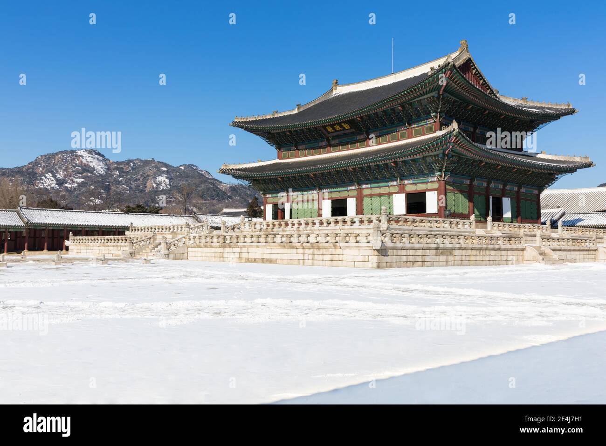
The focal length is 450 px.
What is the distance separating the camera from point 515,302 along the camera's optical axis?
10.8 meters

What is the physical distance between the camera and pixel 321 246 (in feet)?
80.5

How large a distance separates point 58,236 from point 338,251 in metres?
37.6

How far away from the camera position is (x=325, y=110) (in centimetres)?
4294

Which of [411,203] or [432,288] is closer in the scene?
[432,288]

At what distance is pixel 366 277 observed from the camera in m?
17.0

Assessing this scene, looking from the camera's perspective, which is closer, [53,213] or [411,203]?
[411,203]

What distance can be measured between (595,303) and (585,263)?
22.8 metres

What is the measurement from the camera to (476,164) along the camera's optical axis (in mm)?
32375

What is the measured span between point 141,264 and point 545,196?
2327 inches

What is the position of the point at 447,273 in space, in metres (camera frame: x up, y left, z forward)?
(-2.20, -6.29, 19.45)

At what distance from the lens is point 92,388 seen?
4.50 m

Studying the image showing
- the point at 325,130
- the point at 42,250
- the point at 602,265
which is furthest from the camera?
the point at 42,250

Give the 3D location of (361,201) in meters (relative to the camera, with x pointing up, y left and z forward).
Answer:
(1.70, -4.72, 35.88)

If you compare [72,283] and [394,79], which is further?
[394,79]

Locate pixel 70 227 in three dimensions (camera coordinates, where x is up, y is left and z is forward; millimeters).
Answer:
(-476, 24993, 48156)

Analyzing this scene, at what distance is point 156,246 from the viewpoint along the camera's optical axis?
34.9 metres

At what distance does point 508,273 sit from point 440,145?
11.2 metres

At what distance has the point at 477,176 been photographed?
33.5 m

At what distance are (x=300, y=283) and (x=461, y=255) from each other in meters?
13.4

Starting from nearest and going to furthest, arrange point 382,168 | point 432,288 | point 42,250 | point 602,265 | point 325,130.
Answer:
point 432,288, point 602,265, point 382,168, point 325,130, point 42,250

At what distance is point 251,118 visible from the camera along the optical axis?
46375 mm
